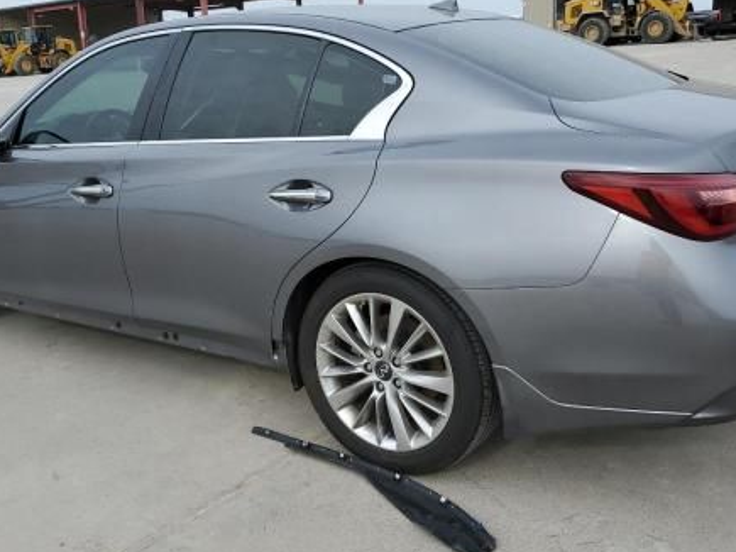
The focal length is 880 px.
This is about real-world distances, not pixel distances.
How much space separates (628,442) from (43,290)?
99.3 inches

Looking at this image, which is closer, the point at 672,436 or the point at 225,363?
the point at 672,436

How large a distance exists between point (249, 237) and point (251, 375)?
0.98 metres

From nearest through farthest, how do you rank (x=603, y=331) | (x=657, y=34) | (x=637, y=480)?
(x=603, y=331) < (x=637, y=480) < (x=657, y=34)

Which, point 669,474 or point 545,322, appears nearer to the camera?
point 545,322

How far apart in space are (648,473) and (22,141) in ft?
9.70

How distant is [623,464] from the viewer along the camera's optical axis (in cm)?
299

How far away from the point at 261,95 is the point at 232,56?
25 centimetres

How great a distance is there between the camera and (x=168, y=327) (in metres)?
3.44

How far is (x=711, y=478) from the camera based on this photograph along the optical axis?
289cm

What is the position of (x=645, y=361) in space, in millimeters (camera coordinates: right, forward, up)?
(750, 2410, -231)

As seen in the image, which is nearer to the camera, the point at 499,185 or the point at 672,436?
the point at 499,185

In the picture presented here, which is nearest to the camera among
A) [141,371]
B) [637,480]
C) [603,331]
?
[603,331]

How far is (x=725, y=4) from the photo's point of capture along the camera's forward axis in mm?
36056

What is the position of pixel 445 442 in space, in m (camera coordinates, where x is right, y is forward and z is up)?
(0.24, 2.77, -0.52)

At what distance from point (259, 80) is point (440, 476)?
1540 mm

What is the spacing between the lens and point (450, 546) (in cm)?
255

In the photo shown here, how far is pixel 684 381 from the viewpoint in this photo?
240cm

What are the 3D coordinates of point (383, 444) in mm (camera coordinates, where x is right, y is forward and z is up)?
(50, 2950, -561)

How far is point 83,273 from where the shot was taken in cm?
365

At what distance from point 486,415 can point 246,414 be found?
44.4 inches

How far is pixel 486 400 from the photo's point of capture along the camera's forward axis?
2696 mm

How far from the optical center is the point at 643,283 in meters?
2.34
